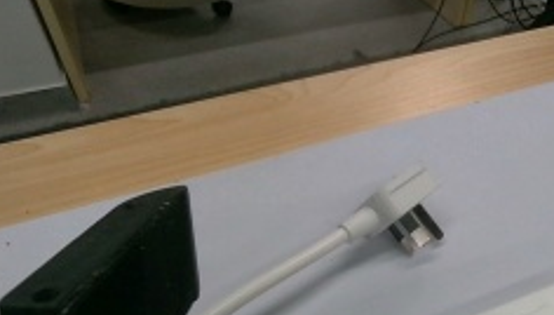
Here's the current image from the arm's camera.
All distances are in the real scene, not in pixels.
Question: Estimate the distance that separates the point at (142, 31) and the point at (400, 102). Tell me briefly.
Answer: About 1.47 meters, straight-line.

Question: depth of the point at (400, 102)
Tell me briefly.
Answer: It's 0.37 meters away.

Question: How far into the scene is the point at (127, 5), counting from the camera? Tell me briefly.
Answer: Looks like 1.85 meters.

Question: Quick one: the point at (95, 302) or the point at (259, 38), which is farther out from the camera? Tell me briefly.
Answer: The point at (259, 38) is further away.

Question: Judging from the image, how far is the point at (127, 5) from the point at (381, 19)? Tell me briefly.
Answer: Best guess: 0.86 meters.

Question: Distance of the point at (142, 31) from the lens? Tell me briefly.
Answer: Roughly 1.71 meters from the viewpoint.

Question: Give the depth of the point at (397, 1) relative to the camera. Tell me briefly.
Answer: Roughly 1.82 meters from the viewpoint.

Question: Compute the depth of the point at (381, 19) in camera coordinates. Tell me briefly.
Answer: About 1.71 meters.

